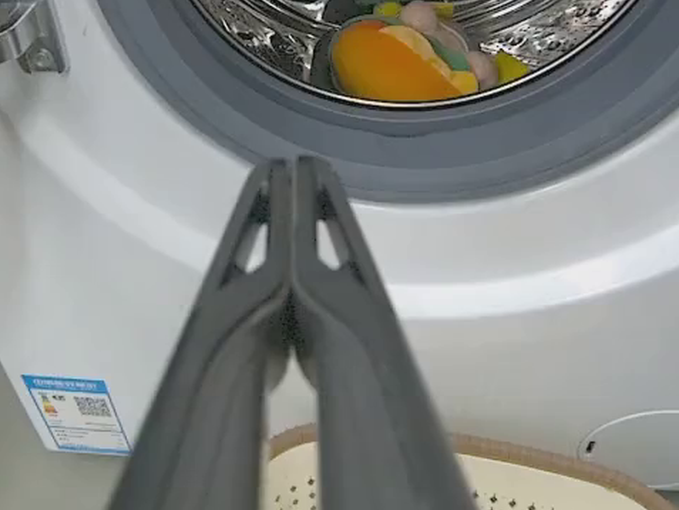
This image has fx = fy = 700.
(1) What is the depth value of the point at [96, 221] (centimetres)? Round it.
Solution: Somewhere near 43 cm.
(2) Which one is more in the foreground, the point at [469, 110] or the point at [598, 4]?
Solution: Pretty sure it's the point at [469, 110].
(3) Given the point at [422, 264] and the point at [187, 16], return the one closer to the camera.
Solution: Going with the point at [187, 16].
(4) Let me check the distance from the point at [469, 110] to the point at [422, 264]. (in centimetres) Round it.
Solution: About 11 cm apart.
(5) Estimate depth: the point at [659, 240]. (in centimetres) Round it.
Solution: Maybe 42 cm.
(6) What's the distance from my viewpoint to the point at [437, 285] (centimetres)? Round it.
Solution: I'd estimate 46 cm.
(7) Taking depth into account, what's the distance between the point at [437, 285] and the point at [187, 16] (centimetres)? Round it.
Solution: Estimated: 23 cm.
(8) Give an estimate of the distance between the point at [659, 240] and the point at [96, 221]. (in centimetres) Round it.
Solution: Straight line: 34 cm.
